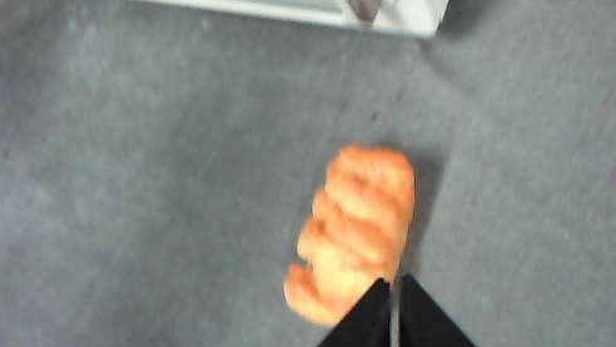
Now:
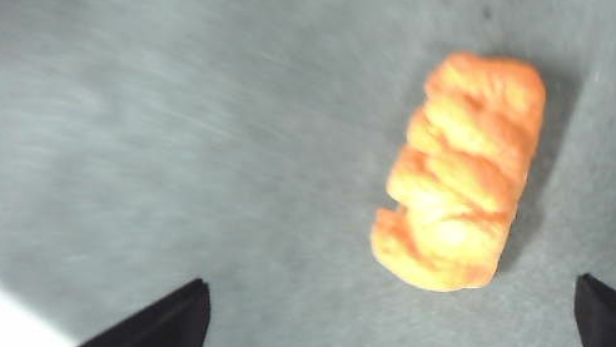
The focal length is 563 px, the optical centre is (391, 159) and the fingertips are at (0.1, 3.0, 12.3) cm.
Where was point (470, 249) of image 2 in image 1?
[358, 291]
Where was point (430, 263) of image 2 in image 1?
[328, 305]
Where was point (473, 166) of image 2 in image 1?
[360, 228]
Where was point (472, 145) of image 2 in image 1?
[359, 213]
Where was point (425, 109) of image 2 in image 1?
[325, 188]
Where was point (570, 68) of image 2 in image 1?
[435, 154]
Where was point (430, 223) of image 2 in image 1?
[329, 274]
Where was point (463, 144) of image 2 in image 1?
[353, 212]
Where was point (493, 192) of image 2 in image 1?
[376, 247]
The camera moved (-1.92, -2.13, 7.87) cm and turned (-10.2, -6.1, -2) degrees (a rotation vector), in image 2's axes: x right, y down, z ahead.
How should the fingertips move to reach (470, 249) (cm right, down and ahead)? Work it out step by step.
Match in image 1: (358, 291)
Lens distortion: small
Without the rotation = (358, 291) rotated by (10.2, 6.1, 2) degrees = (415, 188)
Shift in y = 188 - 249 = -61 px
Pixels from centre = 188 - 159 = 29 px
Depth = (focal length * move down - pixels from centre * move ahead) / shift = (563 * (-2.13) - 29 * 7.87) / (-61) = (-1199.19 - 228.23) / (-61) = -1427.42 / (-61) = 23.4 cm
Right of the camera = (x - centre x) * depth / focal length = (470 - 391) * 23.4 / 563 = 3.3 cm
Down from the camera = (y - centre y) * depth / focal length = (249 - 159) * 23.4 / 563 = 3.7 cm
From the fingertips = (right, down, depth) - fingertips = (3.3, 3.7, 23.4) - (0.1, 3.0, 12.3) = (3.2, 0.7, 11.1) cm
Would closing now pinch that exact spot? no
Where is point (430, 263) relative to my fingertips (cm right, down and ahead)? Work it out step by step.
Match in image 1: (328, 305)
Lens distortion: small
Without the rotation = (328, 305) rotated by (10.2, 6.1, 2) degrees = (386, 200)
Shift in y = 200 - 263 = -63 px
Pixels from centre = 200 - 159 = 41 px
Depth = (focal length * move down - pixels from centre * move ahead) / shift = (563 * (-2.13) - 41 * 7.87) / (-63) = (-1199.19 - 322.67) / (-63) = -1521.86 / (-63) = 24.2 cm
Right of the camera = (x - centre x) * depth / focal length = (430 - 391) * 24.2 / 563 = 1.7 cm
Down from the camera = (y - centre y) * depth / focal length = (263 - 159) * 24.2 / 563 = 4.5 cm
From the fingertips = (right, down, depth) - fingertips = (1.7, 4.5, 24.2) - (0.1, 3.0, 12.3) = (1.6, 1.5, 11.9) cm
Would closing now pinch that exact spot? no
